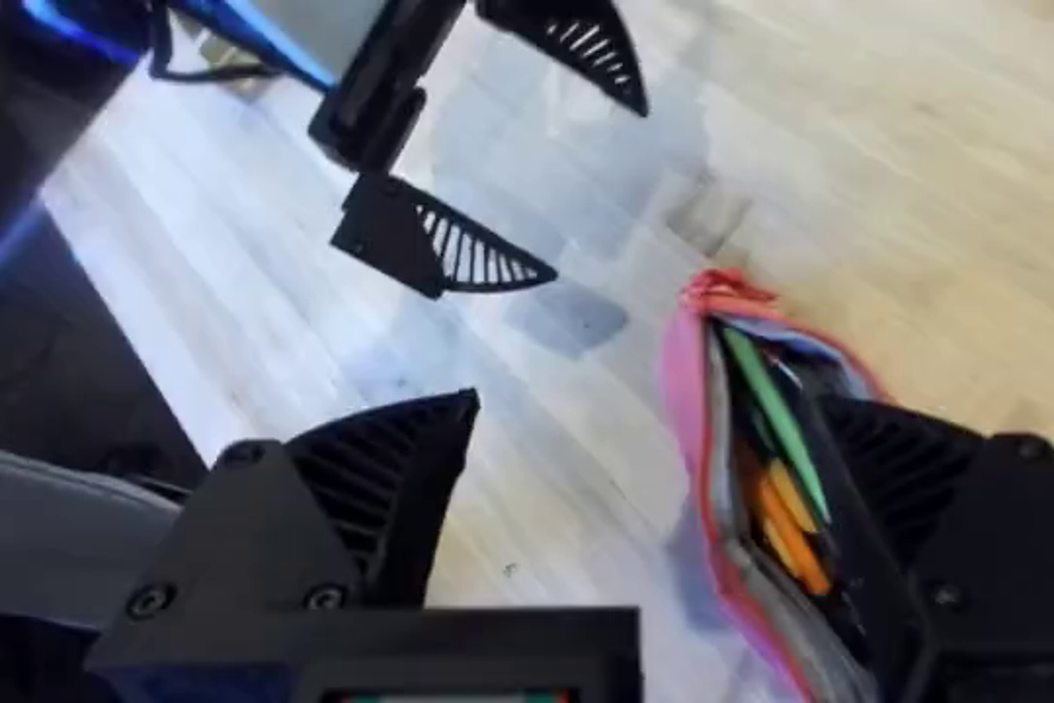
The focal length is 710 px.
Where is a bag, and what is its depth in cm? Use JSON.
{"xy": [742, 354], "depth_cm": 34.3}
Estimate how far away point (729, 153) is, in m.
0.45
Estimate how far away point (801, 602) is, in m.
0.33
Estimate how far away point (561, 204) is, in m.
0.48
